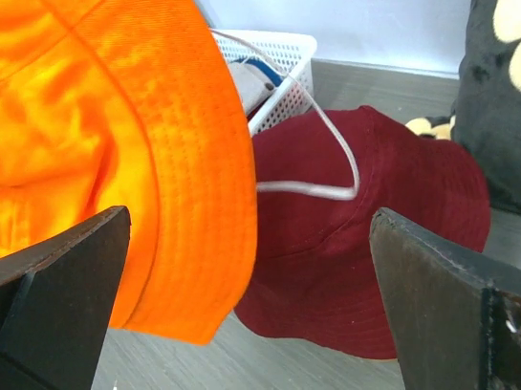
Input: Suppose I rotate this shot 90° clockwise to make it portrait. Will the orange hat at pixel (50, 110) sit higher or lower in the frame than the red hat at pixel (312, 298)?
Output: Higher
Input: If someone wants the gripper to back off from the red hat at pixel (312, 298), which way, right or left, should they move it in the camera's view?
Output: Left
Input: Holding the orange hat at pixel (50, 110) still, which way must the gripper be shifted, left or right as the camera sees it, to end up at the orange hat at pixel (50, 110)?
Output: Left
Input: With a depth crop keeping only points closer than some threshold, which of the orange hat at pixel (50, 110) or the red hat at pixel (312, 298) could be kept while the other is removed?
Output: The orange hat
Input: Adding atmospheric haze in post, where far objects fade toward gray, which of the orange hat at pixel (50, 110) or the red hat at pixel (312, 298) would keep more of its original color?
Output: The orange hat
